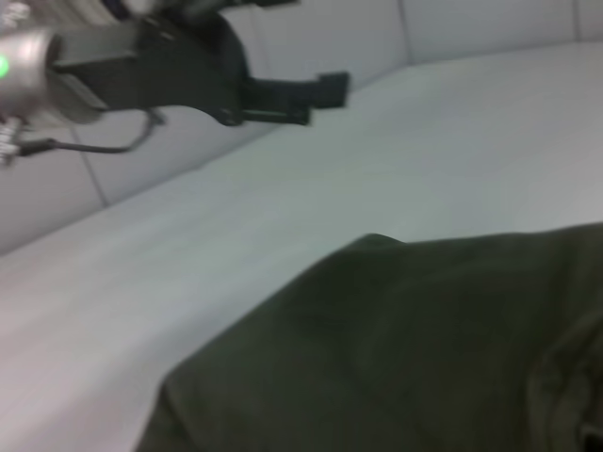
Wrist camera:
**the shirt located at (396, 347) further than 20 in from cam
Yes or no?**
no

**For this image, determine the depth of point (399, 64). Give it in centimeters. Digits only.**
132.6

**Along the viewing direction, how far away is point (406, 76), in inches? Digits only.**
47.3

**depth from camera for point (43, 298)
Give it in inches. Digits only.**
24.6

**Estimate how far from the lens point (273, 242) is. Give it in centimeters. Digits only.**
56.7

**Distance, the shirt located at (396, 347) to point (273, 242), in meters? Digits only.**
0.255

